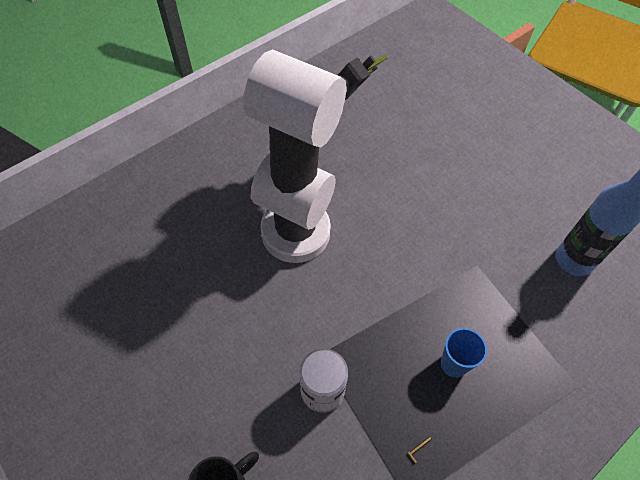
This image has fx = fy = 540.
Estimate how far from the lens the mug @ x=223, y=469 is. Use centimetres. Number only. 84.9
does the cup @ x=463, y=352 exceed 59 centimeters in distance from the camera yep
Compare the depth of the can @ x=323, y=380 and the spot at pixel x=74, y=325. Which is farther? spot at pixel x=74, y=325
